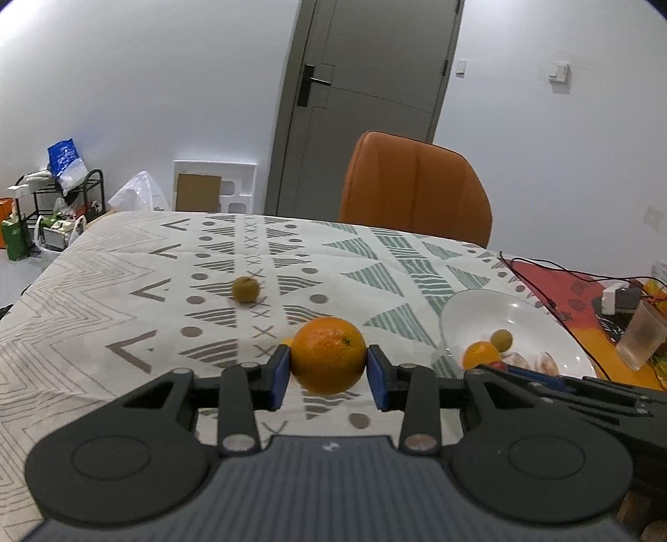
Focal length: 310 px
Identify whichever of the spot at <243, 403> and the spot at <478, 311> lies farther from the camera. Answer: the spot at <478, 311>
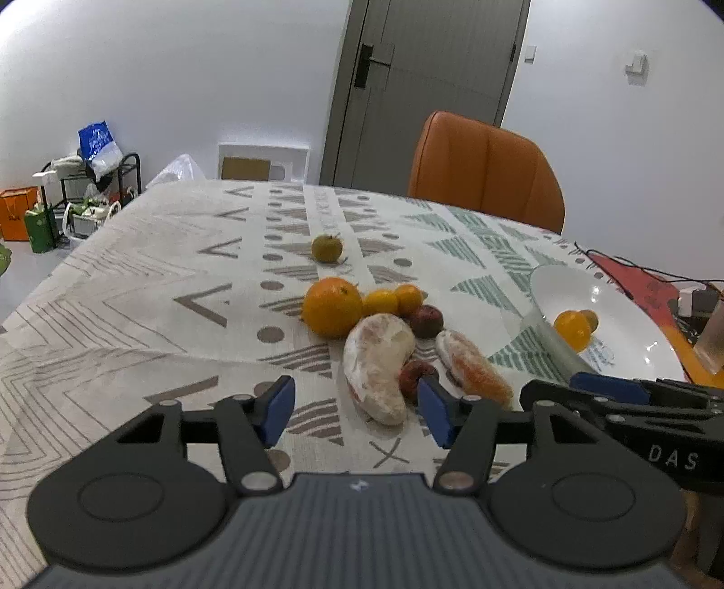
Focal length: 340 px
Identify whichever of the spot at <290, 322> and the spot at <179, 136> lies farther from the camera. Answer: the spot at <179, 136>
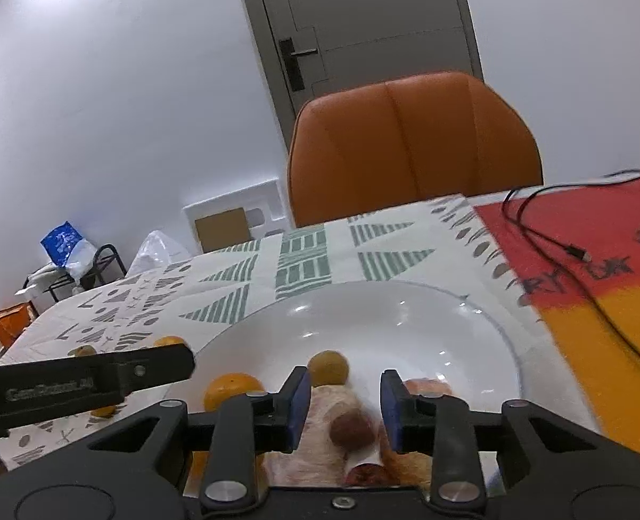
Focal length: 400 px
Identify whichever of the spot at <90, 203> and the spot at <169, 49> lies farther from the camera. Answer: the spot at <90, 203>
